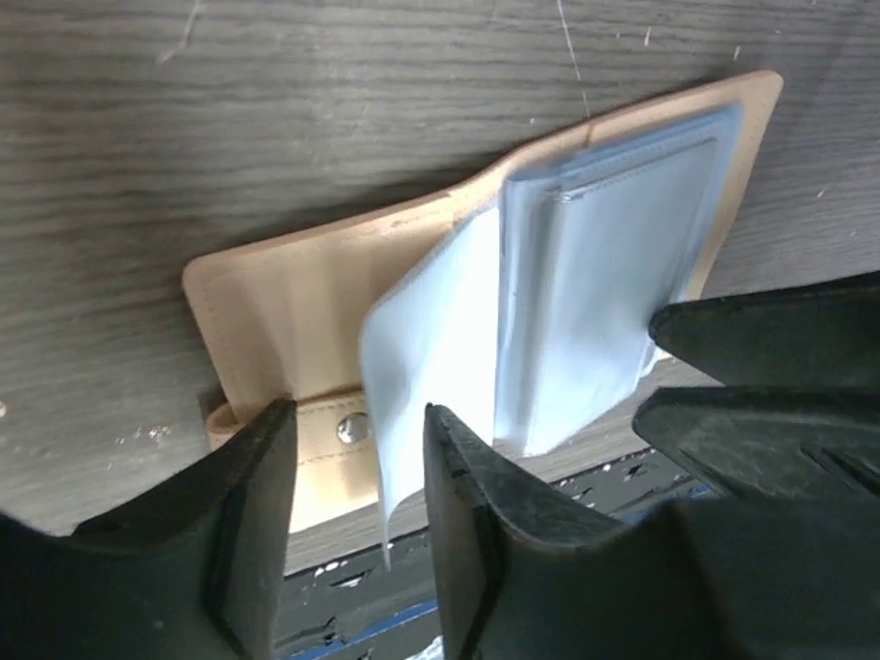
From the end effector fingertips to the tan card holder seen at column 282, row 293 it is 39 millimeters.
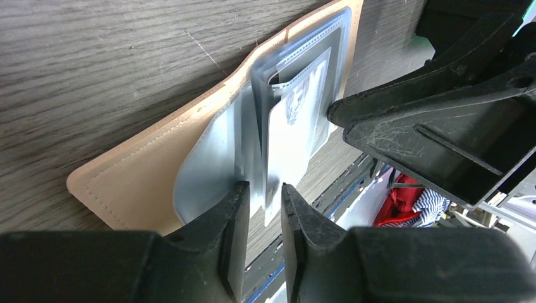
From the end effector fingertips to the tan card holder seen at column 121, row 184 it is 75 millimeters.
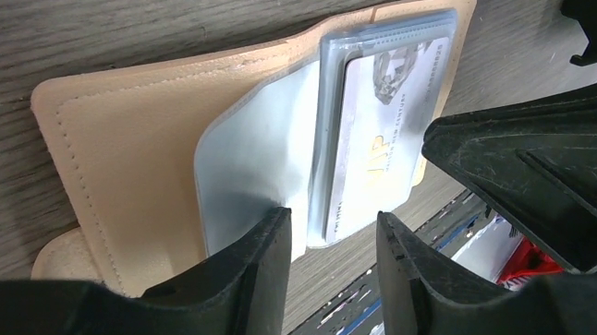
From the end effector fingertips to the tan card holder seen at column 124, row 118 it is 80 millimeters.
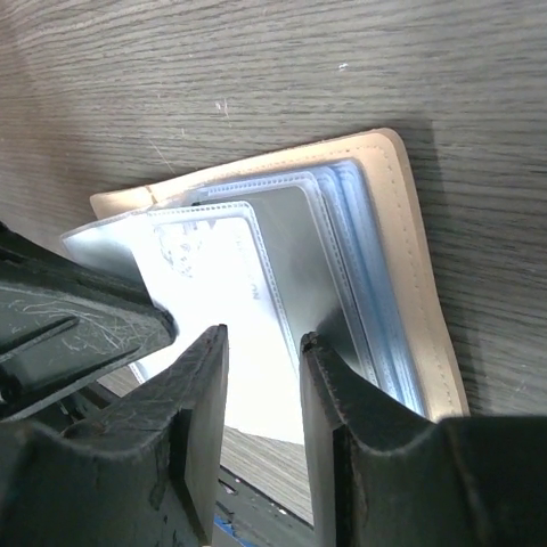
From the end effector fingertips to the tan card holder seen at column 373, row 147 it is 66 millimeters.
